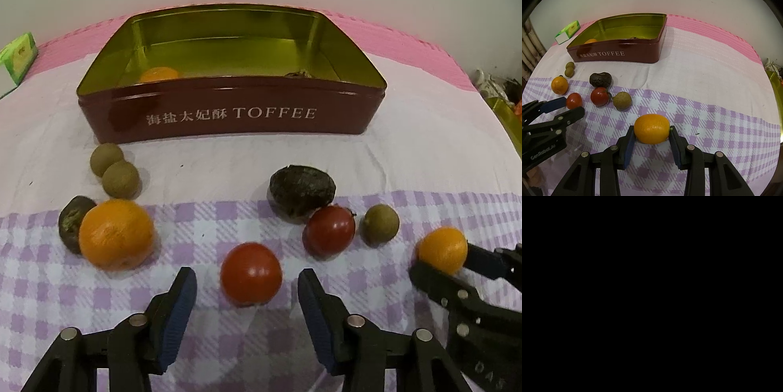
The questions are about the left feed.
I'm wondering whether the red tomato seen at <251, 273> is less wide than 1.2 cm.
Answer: no
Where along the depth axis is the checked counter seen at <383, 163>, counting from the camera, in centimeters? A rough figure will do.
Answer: 18
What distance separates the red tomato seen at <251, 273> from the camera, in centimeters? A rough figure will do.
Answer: 11
